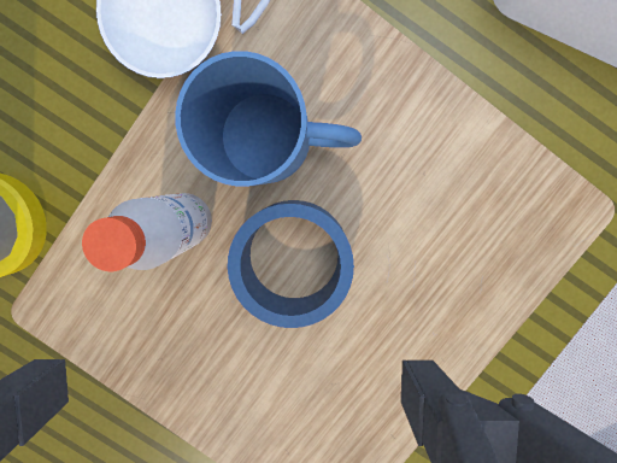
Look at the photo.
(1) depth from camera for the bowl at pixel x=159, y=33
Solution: 13.4 inches
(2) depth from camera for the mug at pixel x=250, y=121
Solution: 13.7 inches
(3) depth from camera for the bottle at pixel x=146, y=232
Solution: 9.8 inches
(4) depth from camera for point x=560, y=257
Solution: 14.2 inches
